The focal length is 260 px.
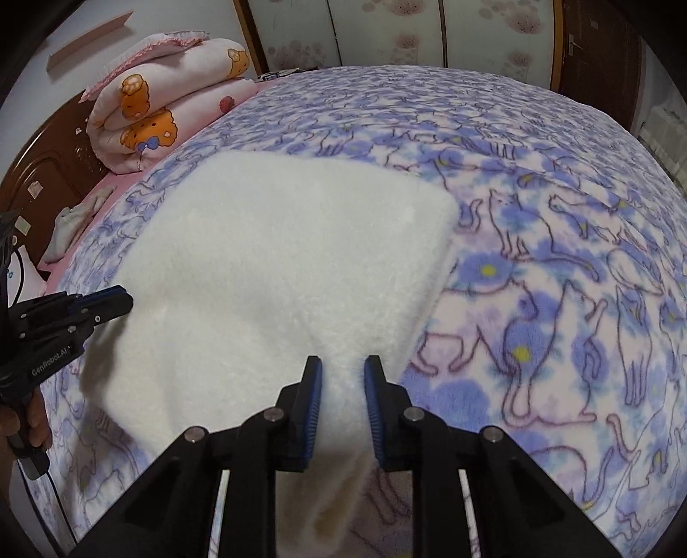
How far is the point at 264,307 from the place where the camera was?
0.152 meters

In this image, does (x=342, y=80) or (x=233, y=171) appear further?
(x=342, y=80)

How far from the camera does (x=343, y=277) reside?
154mm

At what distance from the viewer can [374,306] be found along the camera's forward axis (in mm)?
146

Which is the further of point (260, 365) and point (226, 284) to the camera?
point (226, 284)

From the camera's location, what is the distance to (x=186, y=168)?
437mm

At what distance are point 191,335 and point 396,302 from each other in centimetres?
13.3

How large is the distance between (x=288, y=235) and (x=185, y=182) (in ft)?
0.596

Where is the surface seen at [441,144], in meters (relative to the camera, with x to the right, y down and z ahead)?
(0.132, -0.206, 0.298)

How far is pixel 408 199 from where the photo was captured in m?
0.175

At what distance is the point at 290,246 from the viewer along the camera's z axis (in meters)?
0.170

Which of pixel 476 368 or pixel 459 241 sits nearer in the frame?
pixel 476 368

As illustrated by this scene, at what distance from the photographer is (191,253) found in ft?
0.596

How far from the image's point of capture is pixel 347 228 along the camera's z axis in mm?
170

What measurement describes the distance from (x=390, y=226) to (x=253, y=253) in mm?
94

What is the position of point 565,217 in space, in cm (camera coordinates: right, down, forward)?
(23.4, -8.3, 19.7)

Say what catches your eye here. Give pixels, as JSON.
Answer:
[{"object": "headboard", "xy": [47, 172]}]

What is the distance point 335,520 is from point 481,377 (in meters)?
0.121
